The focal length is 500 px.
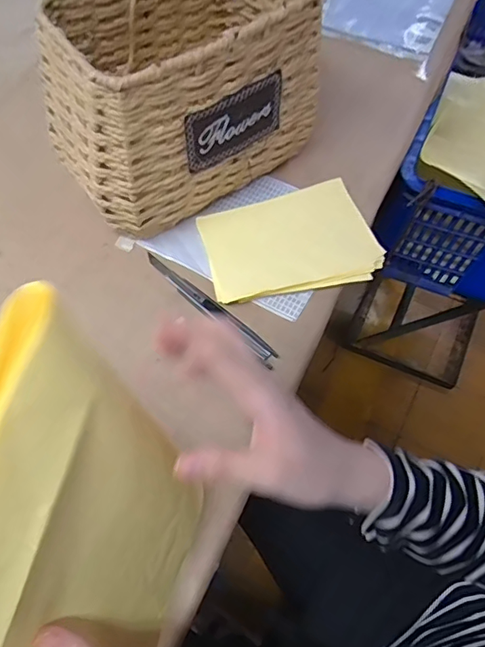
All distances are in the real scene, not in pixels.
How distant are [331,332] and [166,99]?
1084mm

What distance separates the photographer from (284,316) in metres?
0.51

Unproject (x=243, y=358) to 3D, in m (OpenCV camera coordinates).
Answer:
(0.000, 0.022, 0.292)

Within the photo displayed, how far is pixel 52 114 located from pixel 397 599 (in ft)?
1.92

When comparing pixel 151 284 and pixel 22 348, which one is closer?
pixel 22 348

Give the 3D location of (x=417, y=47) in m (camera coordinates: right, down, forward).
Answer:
(0.223, -0.352, 0.725)

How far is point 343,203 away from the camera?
577mm

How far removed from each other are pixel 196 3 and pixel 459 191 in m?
0.38

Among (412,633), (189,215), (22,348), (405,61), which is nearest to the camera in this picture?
(22,348)

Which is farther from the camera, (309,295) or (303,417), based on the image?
(309,295)

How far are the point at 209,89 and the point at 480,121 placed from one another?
2.146ft

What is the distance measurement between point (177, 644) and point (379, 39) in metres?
0.76

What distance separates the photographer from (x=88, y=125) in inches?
16.99

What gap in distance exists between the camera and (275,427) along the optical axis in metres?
0.28

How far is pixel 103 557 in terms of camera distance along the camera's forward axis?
0.838 ft

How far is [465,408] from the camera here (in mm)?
1297

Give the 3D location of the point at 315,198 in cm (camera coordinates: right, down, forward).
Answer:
(7.7, -13.3, 57.9)

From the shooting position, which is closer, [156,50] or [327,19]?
[156,50]

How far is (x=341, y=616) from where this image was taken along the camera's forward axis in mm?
489

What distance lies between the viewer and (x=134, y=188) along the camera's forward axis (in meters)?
0.46

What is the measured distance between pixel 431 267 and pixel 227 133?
467 mm

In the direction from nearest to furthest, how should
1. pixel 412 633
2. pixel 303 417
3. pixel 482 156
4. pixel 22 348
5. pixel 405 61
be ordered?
pixel 22 348, pixel 303 417, pixel 412 633, pixel 405 61, pixel 482 156

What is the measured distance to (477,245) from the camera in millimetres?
785
